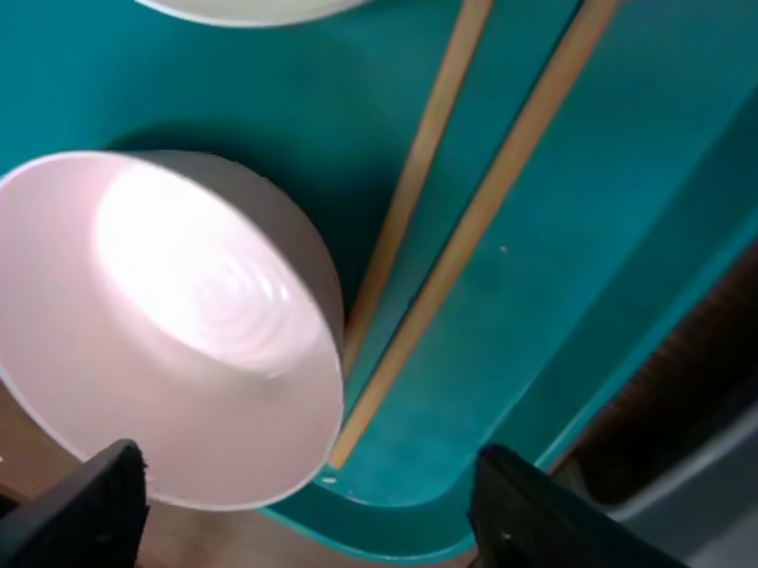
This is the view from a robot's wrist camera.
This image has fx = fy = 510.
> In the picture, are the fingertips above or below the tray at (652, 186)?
below
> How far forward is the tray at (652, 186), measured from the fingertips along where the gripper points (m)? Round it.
0.05
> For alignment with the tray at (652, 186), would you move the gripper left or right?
right
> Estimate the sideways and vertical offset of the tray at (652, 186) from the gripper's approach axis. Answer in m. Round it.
right by 0.09, up by 0.04
